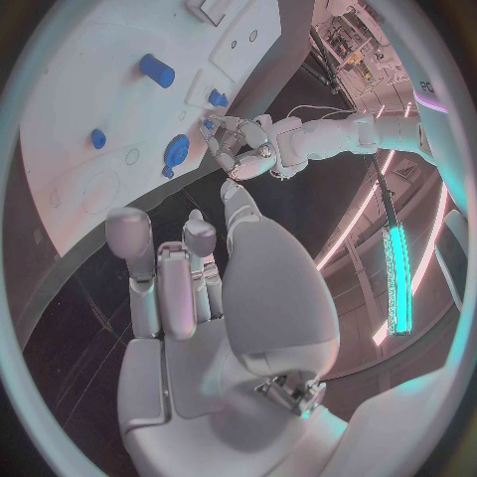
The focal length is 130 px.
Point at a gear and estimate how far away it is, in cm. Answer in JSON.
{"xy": [175, 151], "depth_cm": 22.3}
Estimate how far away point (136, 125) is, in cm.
12.3
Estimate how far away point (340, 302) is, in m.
2.021
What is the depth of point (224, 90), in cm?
21.3
